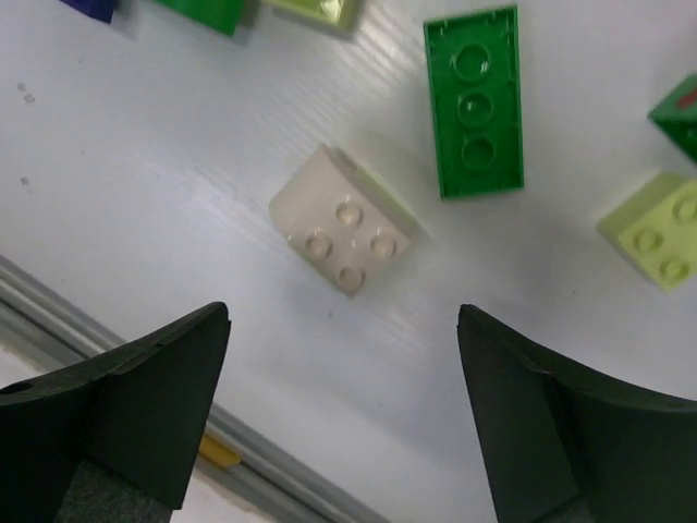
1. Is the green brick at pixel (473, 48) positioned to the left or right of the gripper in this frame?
Right.
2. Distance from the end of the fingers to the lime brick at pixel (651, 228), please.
The gap is 118 mm.
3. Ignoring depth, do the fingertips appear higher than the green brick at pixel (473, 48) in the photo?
No.
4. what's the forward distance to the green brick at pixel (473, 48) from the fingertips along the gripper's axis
74 mm ahead.
